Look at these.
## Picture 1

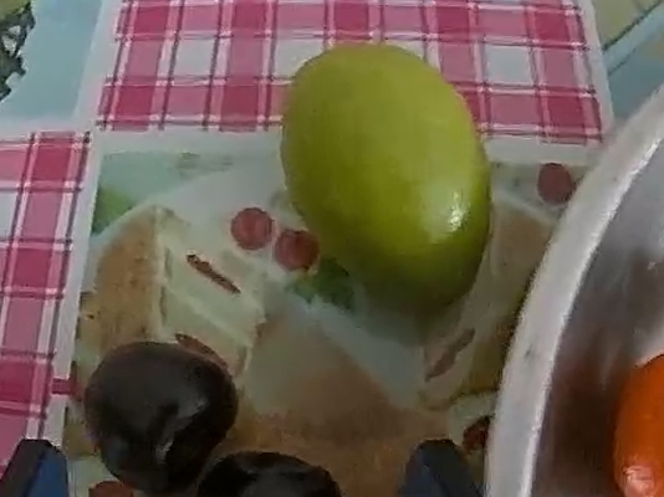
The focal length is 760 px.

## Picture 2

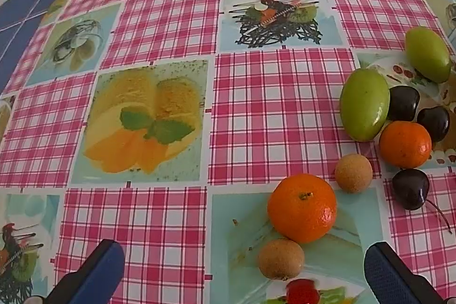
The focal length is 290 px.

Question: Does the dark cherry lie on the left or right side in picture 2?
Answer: right

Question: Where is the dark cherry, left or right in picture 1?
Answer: left

